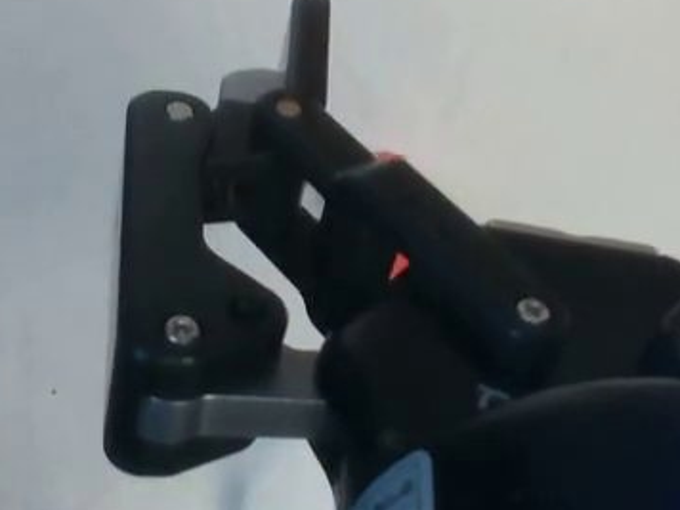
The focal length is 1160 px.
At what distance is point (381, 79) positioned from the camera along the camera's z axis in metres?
0.532

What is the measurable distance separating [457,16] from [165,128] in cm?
35.0

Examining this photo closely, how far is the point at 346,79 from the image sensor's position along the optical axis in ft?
1.746

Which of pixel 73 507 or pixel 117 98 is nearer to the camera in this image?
pixel 117 98

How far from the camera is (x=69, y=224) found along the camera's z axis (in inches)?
23.54

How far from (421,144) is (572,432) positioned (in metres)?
0.446

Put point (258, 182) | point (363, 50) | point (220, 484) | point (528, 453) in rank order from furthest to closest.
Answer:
point (220, 484) > point (363, 50) > point (258, 182) > point (528, 453)

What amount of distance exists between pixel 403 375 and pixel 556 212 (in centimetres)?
45.7

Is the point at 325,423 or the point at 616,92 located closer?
the point at 325,423

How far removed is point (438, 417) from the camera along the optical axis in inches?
5.27

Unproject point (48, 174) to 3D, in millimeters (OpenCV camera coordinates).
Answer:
(-144, -40, 576)

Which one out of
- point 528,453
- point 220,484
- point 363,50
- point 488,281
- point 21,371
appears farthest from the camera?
point 220,484

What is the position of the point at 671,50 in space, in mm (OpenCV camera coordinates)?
(148, -91, 517)

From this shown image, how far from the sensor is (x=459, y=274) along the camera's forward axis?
0.477 ft

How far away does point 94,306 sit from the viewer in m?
0.638

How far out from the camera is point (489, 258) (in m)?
0.147

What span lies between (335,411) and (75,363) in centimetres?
55.1

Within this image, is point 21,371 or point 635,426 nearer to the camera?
point 635,426

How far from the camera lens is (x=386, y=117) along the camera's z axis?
54.7cm

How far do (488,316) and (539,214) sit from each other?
45.3cm

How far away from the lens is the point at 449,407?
0.135 meters

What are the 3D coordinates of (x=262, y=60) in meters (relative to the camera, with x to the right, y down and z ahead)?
(-0.035, -0.089, 0.526)
